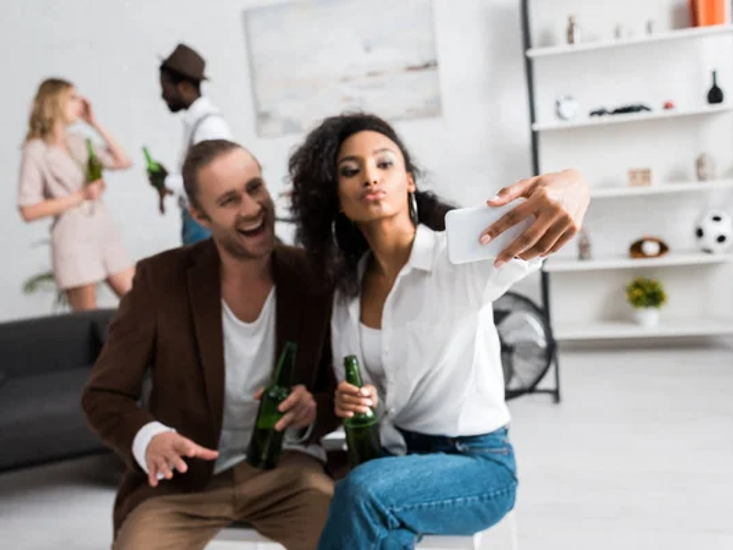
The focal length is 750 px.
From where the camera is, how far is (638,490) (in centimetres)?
244

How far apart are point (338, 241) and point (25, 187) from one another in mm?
3386

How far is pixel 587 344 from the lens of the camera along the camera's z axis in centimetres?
434

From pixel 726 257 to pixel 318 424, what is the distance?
2916mm

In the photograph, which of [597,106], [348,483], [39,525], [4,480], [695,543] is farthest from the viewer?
[597,106]

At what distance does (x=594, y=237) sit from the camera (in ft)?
14.2

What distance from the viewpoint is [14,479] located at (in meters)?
3.24

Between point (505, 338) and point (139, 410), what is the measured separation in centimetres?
201

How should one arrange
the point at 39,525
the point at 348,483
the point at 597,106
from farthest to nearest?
1. the point at 597,106
2. the point at 39,525
3. the point at 348,483

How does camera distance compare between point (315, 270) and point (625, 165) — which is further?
point (625, 165)

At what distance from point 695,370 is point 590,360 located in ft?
1.77

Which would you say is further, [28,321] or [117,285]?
[117,285]

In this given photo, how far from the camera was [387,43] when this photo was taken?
435 cm

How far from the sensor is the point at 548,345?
327 centimetres

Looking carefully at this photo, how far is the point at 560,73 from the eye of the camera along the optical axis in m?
4.23

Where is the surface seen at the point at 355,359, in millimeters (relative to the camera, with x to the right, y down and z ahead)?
(-22, 165, 1465)

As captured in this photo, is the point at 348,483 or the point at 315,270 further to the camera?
the point at 315,270

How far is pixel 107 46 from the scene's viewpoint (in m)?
4.82

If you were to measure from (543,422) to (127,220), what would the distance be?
308cm

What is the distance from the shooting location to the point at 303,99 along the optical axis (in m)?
4.54

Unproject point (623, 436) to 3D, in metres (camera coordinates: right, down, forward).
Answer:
(0.99, 0.62, 2.90)

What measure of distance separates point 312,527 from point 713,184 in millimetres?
3051

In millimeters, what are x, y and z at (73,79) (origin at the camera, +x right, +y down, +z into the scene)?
(-1929, -1290, 4911)
